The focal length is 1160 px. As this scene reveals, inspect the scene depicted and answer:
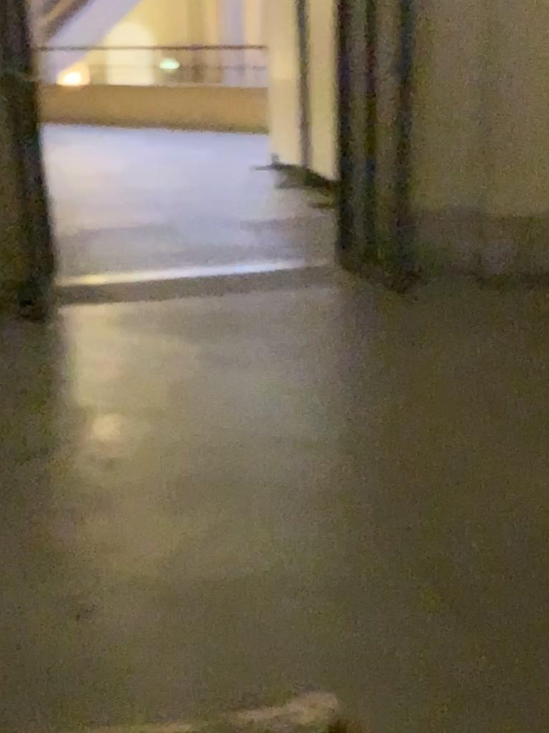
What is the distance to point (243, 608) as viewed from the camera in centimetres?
269

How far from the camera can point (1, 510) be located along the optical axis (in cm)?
326

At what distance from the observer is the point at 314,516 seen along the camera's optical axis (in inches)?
126

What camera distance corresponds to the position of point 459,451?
362 cm

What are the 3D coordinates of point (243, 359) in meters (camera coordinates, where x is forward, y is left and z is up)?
(4.66, 0.12, 0.03)

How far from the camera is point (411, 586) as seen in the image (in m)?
2.77

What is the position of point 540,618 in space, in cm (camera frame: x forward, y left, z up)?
(259, -61, -57)

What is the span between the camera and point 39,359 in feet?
15.6

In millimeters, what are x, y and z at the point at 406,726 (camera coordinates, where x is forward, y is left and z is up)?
(2199, -256, -700)

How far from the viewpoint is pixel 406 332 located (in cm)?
499

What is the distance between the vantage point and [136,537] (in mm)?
3079

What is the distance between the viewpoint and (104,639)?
2563 millimetres
